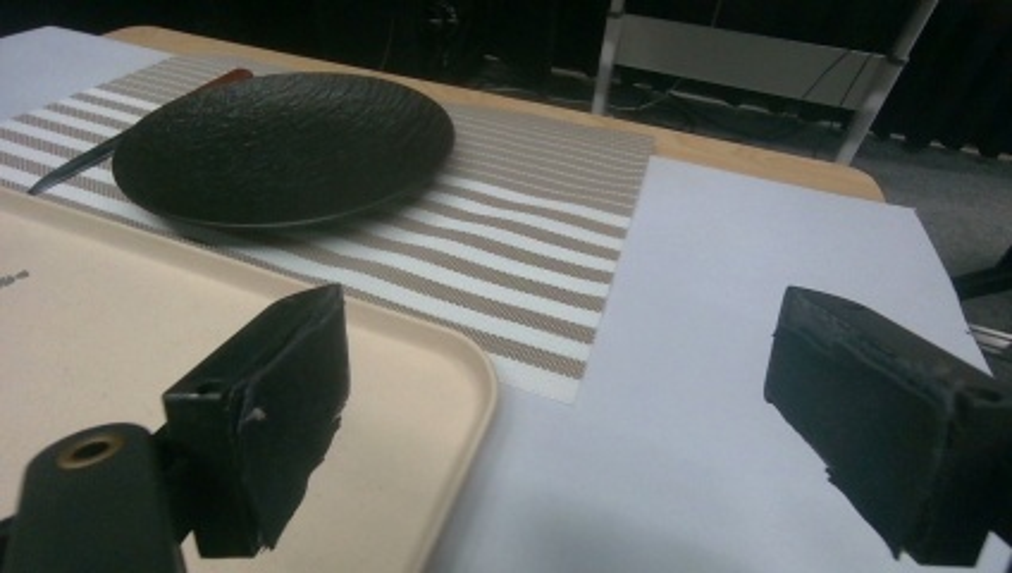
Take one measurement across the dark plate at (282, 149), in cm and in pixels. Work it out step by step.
Real span ≈ 20.2 cm
Opposite edges: (118, 150), (449, 150)
Span in the image = 449 − 118 = 331 px
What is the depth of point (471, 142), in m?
0.394
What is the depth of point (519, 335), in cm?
25.1
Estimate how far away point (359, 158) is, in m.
0.349
